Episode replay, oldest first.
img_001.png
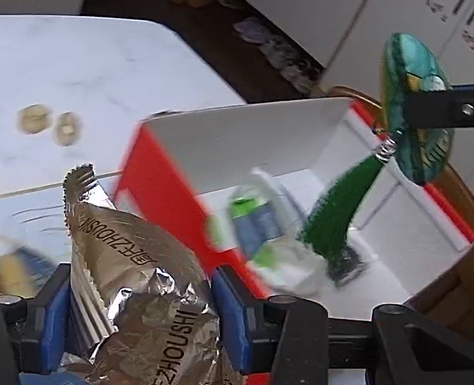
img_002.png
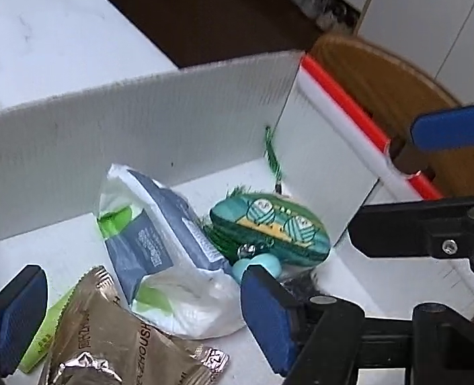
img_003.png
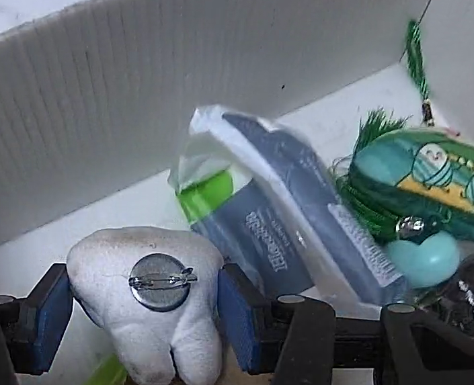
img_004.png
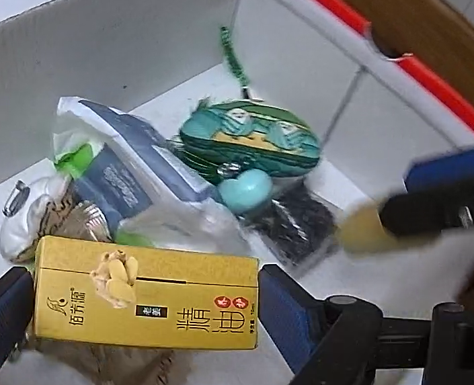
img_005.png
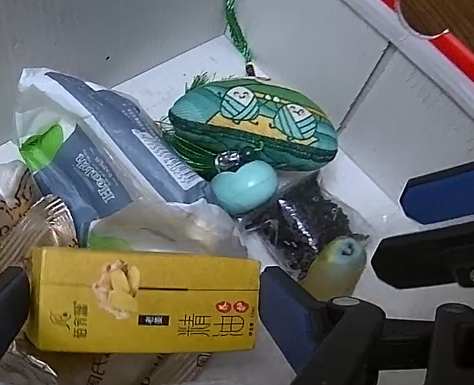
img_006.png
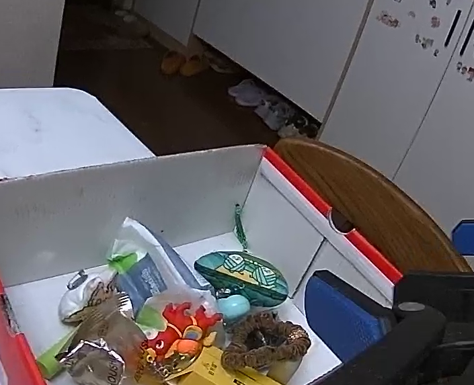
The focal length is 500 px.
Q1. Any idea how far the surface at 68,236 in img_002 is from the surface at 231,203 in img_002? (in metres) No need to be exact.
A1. 0.1 m

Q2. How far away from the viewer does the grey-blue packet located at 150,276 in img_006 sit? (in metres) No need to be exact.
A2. 0.4 m

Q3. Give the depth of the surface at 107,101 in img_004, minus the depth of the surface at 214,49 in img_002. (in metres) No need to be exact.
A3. -1.6 m

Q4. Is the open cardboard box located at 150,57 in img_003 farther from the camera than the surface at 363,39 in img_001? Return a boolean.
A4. False

